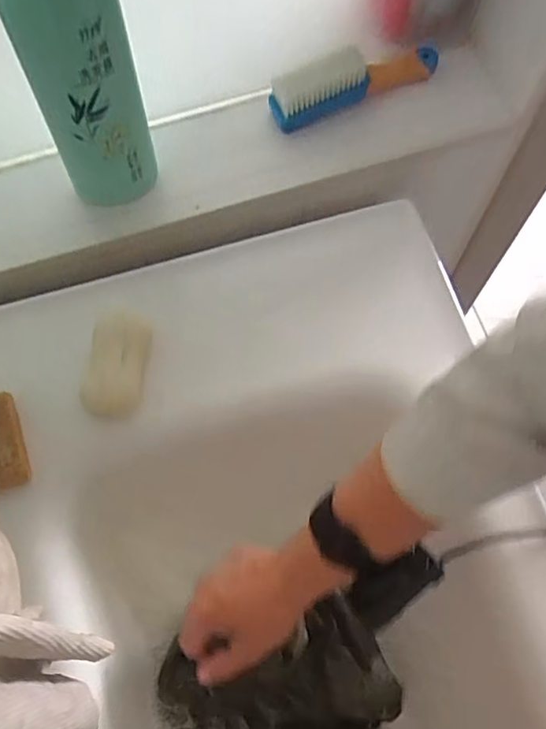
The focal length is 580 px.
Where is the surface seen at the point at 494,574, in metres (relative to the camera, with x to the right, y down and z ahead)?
(0.183, 0.175, 0.454)

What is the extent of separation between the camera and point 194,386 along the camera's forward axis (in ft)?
1.577

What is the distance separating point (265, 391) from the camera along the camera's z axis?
1.617 feet

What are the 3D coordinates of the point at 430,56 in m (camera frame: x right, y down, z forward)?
(0.140, -0.261, 0.590)

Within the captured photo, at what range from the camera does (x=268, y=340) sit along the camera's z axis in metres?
0.510

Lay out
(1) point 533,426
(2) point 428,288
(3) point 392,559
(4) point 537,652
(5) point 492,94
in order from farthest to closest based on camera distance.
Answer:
(5) point 492,94, (2) point 428,288, (4) point 537,652, (3) point 392,559, (1) point 533,426

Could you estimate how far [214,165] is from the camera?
567 millimetres

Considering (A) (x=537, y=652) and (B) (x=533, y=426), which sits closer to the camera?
(B) (x=533, y=426)

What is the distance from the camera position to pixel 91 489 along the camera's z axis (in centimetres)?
45.7

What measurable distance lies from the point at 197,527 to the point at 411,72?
0.454 metres

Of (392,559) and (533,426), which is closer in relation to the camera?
(533,426)

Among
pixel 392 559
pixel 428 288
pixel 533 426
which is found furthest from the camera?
pixel 428 288

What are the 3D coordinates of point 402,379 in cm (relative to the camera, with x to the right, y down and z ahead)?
(10.8, 1.8, 49.5)

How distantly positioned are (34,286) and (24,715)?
0.370 meters

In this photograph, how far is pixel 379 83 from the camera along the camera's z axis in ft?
1.913

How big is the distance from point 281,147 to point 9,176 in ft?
0.796

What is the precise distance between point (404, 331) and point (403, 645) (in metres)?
0.283

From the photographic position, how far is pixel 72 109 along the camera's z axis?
0.451 meters

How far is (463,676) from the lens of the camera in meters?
0.462

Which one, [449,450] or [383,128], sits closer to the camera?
[449,450]

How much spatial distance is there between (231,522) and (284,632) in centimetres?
14.3

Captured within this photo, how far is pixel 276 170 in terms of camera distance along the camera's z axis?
22.18 inches

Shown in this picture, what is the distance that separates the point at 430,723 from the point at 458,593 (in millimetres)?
124
